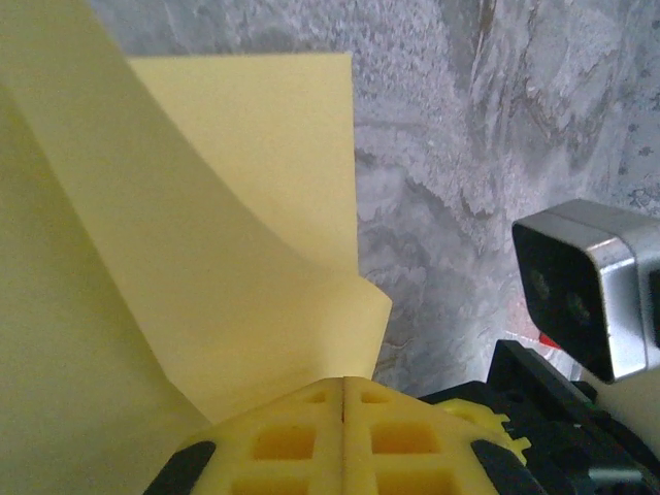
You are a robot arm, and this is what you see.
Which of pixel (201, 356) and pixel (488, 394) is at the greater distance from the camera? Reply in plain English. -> Pixel (488, 394), I'd say.
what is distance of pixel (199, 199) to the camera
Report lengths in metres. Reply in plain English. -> Roughly 0.07 m.
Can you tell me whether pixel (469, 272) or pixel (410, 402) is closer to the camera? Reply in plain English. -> Pixel (410, 402) is in front.
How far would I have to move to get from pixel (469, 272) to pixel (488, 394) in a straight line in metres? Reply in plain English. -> Around 0.06 m.
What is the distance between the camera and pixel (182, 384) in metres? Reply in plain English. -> About 0.08 m.
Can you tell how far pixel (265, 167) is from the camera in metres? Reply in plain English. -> About 0.08 m.
